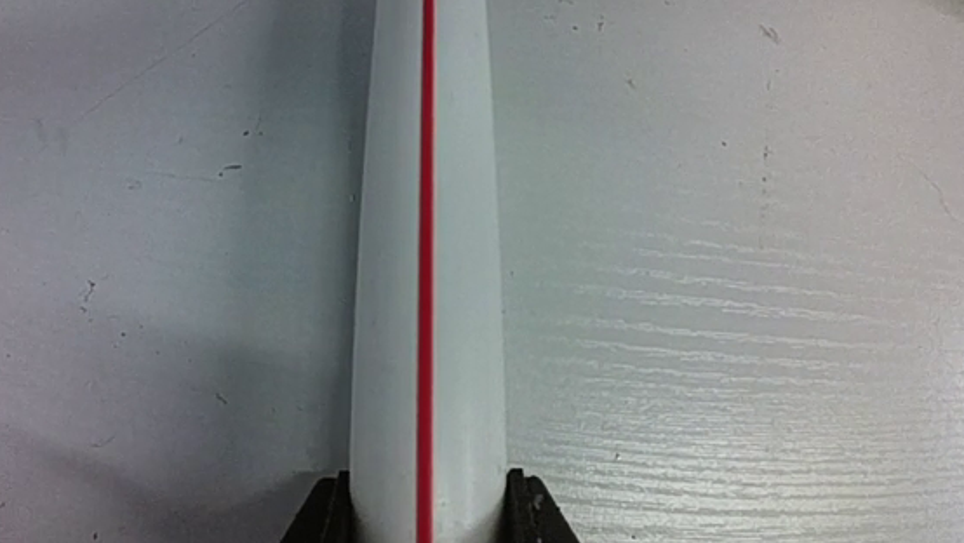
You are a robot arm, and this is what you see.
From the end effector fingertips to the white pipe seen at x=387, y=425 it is 2.2 cm.
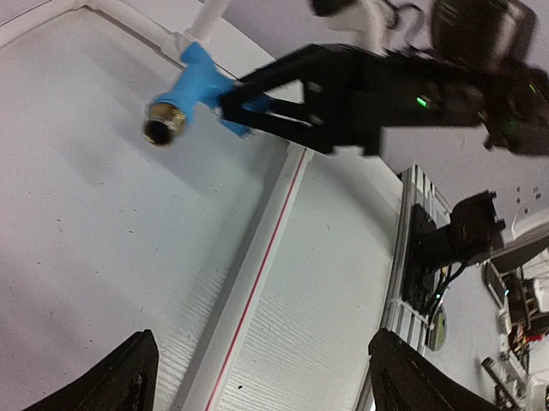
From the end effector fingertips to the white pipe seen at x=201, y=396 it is 14.6 cm.
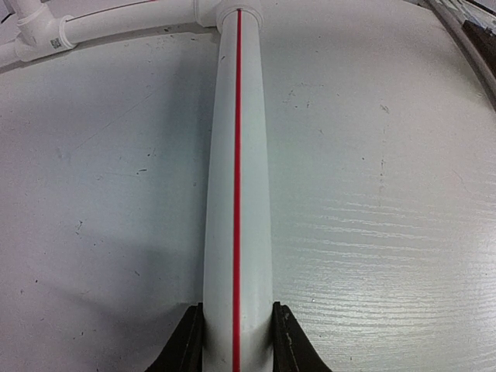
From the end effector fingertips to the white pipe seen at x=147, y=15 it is 21.2 cm.
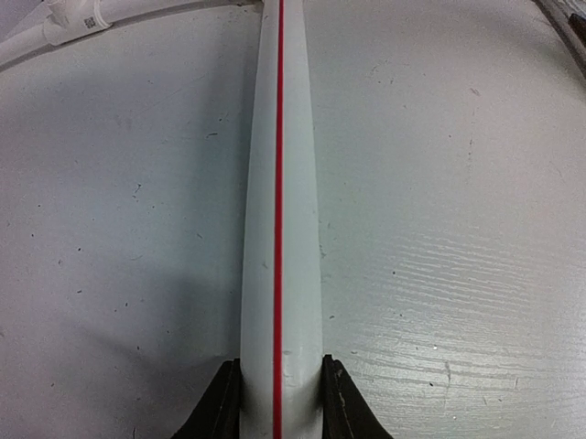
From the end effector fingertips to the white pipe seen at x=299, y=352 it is 1.2 cm.
